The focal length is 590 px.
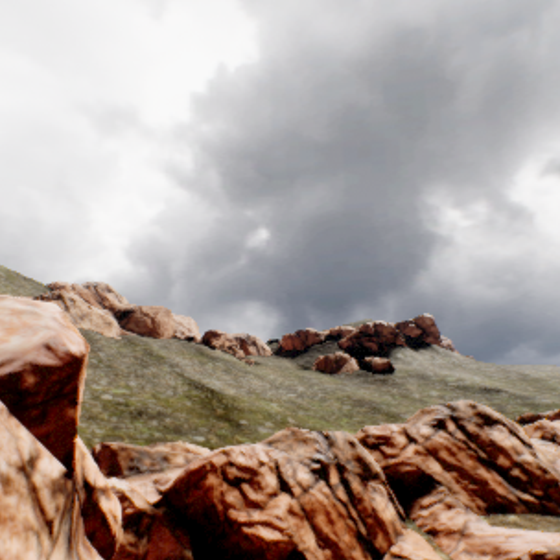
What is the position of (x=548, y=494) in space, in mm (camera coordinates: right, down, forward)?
(19201, 15630, 41854)

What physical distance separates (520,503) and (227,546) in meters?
22.9

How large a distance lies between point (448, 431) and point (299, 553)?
20486mm

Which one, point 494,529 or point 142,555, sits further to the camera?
point 494,529

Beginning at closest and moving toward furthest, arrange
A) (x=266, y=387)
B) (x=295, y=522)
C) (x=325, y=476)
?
(x=295, y=522) < (x=325, y=476) < (x=266, y=387)

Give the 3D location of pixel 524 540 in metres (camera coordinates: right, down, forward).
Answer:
(13.49, 14.61, 32.13)

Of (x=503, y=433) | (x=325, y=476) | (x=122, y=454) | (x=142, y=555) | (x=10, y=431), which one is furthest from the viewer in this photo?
(x=503, y=433)

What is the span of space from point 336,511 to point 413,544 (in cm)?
561

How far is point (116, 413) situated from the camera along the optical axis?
57.0m

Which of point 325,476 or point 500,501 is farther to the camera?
point 500,501

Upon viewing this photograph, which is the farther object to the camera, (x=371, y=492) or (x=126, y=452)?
(x=126, y=452)

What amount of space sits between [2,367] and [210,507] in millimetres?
20347

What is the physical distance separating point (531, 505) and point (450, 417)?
8.57 meters

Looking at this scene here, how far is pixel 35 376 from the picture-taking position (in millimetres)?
13196

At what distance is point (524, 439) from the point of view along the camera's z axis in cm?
4699

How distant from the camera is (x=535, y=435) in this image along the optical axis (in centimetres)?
5772

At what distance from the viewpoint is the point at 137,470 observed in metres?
39.2

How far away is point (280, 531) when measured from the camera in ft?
97.8

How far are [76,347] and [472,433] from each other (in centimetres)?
3839

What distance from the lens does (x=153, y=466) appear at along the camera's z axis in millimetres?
39516

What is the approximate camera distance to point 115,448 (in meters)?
40.3

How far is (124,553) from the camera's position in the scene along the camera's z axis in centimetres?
2804

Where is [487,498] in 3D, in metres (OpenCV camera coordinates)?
(14.70, 15.74, 41.35)
